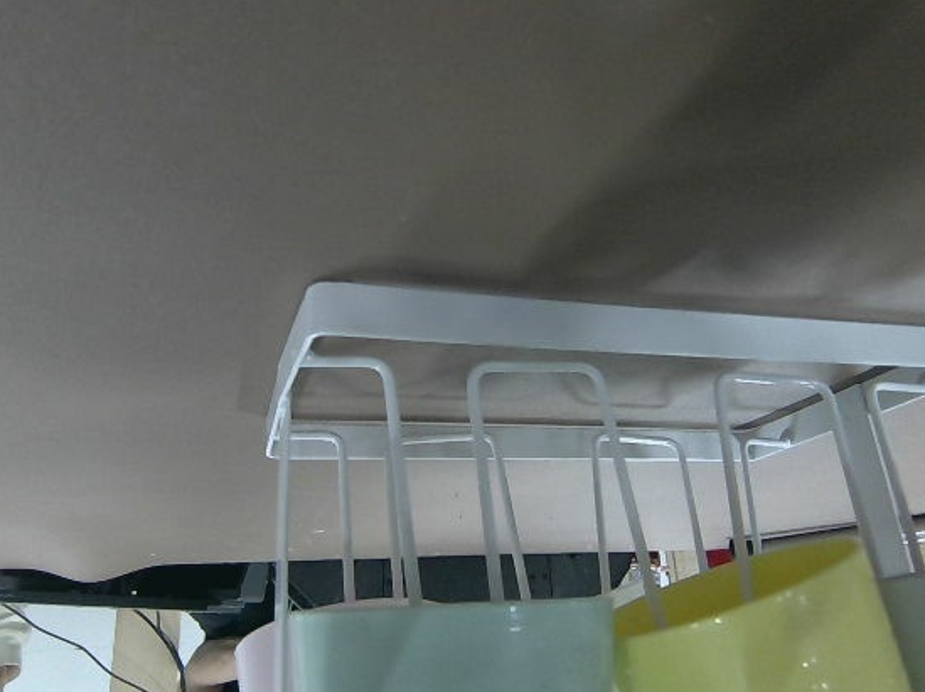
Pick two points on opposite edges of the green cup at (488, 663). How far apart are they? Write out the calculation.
Actual size ≈ 6.9 cm
Edges: (290, 663), (612, 663)
Apparent size = 612 - 290 = 322 px
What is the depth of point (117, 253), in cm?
17.8
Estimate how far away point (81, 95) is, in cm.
12.9
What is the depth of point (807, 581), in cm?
17.6
